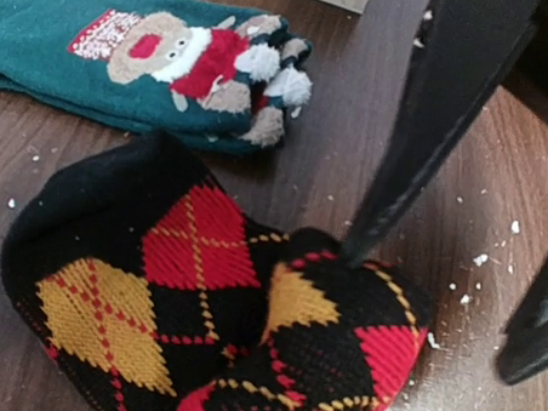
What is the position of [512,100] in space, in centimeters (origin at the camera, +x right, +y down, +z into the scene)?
(15.4, -7.1, 22.9)

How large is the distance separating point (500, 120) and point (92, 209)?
218mm

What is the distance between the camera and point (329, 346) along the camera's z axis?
81mm

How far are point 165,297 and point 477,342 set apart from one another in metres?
0.11

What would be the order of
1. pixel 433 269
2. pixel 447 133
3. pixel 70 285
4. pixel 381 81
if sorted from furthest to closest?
pixel 381 81 > pixel 433 269 > pixel 70 285 > pixel 447 133

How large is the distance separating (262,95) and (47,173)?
0.300 ft

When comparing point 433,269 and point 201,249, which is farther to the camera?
point 433,269

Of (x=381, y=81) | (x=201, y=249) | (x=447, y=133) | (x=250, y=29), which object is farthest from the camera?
(x=381, y=81)

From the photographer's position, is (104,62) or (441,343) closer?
(441,343)

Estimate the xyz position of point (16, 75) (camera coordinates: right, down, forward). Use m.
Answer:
(-0.111, -0.056, 0.146)

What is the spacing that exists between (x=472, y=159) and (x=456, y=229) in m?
0.05

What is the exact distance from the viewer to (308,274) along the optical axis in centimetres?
9.2

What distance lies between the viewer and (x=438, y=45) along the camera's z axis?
0.07m

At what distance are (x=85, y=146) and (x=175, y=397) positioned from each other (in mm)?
102

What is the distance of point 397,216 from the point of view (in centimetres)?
8.6

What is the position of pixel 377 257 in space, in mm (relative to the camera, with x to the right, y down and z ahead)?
(39, 19, 148)

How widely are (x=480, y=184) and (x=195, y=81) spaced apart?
13.9 centimetres

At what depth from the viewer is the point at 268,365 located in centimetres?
7.9

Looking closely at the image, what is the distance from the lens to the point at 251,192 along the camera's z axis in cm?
15.3

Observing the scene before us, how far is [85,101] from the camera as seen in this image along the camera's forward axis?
0.15 metres

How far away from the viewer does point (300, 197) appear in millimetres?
155

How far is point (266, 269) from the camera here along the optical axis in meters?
0.12
